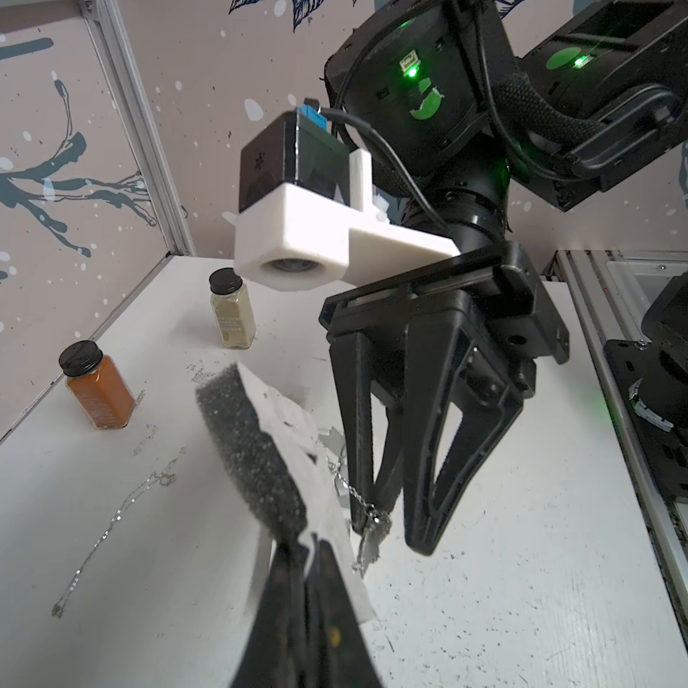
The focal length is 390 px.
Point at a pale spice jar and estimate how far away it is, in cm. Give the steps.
Pixel: (233, 311)
Opposite edges: (222, 269), (242, 348)
Size in the image = √((242 − 222)² + (348 − 269)²) = 81 px
True size ≈ 11.0 cm
Depth = focal length × true size / size in the image = 390 × 11.0 / 81 = 53.0 cm
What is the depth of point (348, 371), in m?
0.173
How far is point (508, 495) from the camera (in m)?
0.376
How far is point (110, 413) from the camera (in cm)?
46.7
